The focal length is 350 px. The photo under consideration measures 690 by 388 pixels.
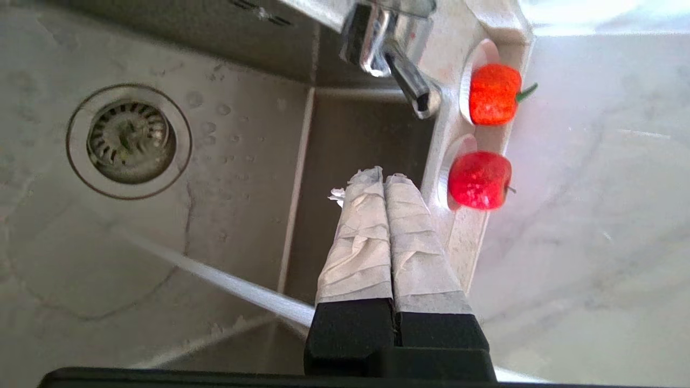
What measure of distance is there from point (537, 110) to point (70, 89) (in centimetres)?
52.6

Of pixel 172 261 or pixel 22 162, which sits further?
pixel 172 261

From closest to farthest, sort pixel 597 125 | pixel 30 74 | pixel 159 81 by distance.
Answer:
pixel 30 74
pixel 159 81
pixel 597 125

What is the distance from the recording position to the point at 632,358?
17.06 inches

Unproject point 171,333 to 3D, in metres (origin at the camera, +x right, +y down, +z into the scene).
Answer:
(-0.207, 0.160, 0.421)

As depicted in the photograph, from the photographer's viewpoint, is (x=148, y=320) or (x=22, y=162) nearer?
(x=22, y=162)

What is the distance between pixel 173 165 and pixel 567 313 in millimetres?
524

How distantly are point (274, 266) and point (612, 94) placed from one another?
1.682 ft

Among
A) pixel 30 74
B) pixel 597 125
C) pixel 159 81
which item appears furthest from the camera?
pixel 597 125

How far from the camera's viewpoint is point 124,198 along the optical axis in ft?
1.122

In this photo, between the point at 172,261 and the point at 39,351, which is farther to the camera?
the point at 172,261

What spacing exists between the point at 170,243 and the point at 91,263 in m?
0.076

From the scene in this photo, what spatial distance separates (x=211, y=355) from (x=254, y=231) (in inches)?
6.68

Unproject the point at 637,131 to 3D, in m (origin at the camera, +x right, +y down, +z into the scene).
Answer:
(0.353, -0.083, 0.425)

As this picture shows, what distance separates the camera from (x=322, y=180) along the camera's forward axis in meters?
0.526

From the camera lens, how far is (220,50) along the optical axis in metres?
0.361

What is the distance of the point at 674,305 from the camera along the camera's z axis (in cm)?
41.0

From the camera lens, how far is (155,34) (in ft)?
1.048

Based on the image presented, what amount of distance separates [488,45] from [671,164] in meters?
0.254

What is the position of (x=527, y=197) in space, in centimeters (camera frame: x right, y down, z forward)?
(25.5, -0.3, 49.4)

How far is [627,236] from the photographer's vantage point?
432 mm

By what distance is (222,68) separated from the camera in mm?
394

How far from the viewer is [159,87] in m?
0.343
